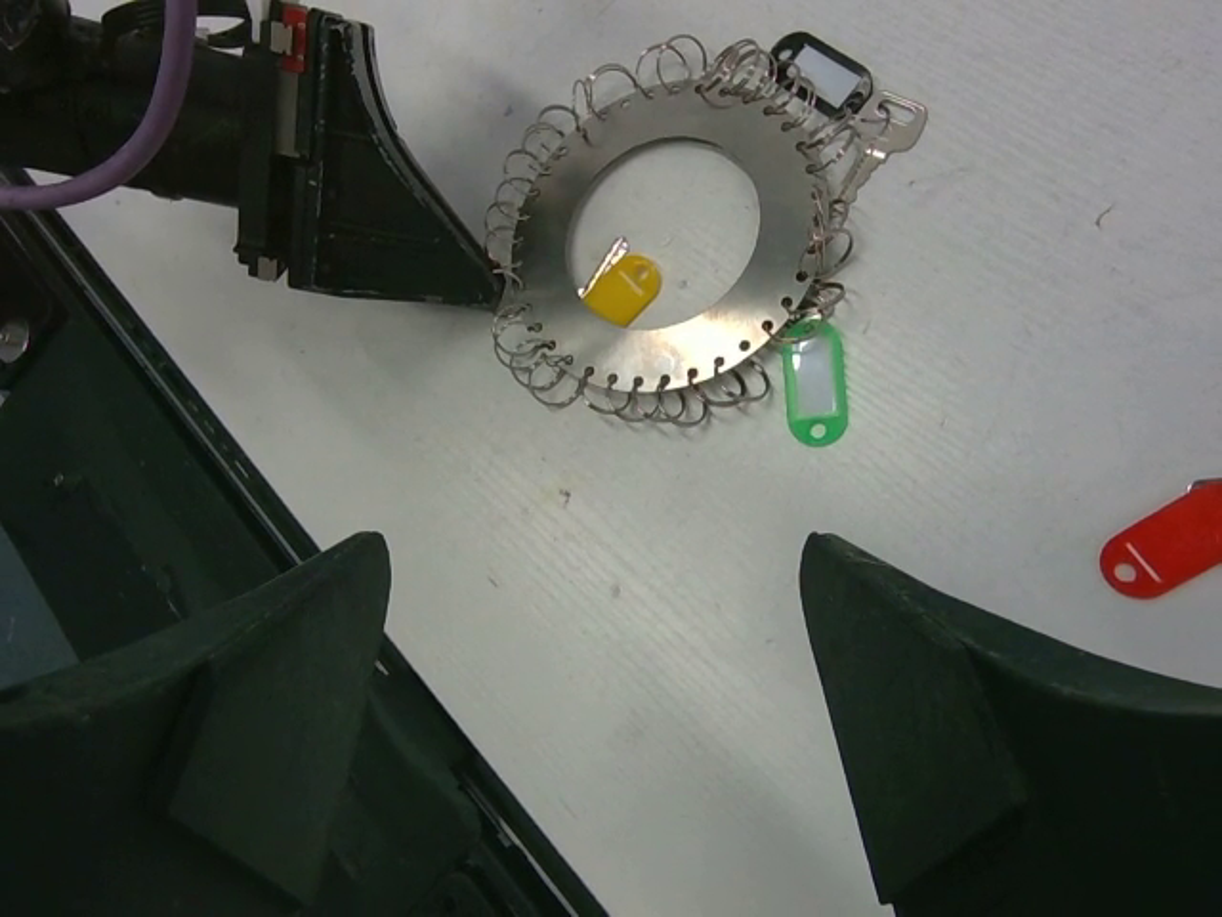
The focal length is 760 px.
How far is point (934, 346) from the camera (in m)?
0.27
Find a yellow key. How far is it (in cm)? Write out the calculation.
Pixel: (621, 295)
Opposite edges: (599, 314), (652, 262)
Apparent size = sqrt((652 - 599)^2 + (314 - 262)^2) = 74 px
True size: about 3.1 cm
Distance = focal length * true size / apparent size = 760 * 3.1 / 74 = 31.8 cm
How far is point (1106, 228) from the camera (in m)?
0.26
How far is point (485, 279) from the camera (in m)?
0.32
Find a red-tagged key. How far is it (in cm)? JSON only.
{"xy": [1173, 545], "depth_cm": 23.5}
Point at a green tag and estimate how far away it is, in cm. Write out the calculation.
Pixel: (816, 392)
Opposite edges: (809, 319), (820, 445)
Apparent size = sqrt((820 - 809)^2 + (445 - 319)^2) = 126 px
True size: about 4.8 cm
Distance = focal length * true size / apparent size = 760 * 4.8 / 126 = 29.0 cm
